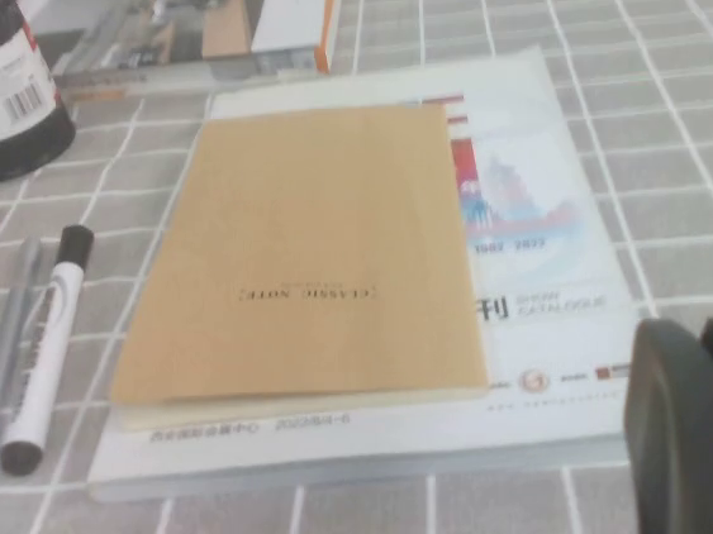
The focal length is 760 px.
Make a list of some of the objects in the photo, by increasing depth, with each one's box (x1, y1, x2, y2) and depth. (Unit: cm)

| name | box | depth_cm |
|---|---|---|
| white marker | [0, 225, 94, 476] | 29.6 |
| white magazine | [89, 52, 637, 501] | 32.6 |
| brown notebook | [111, 106, 488, 406] | 35.3 |

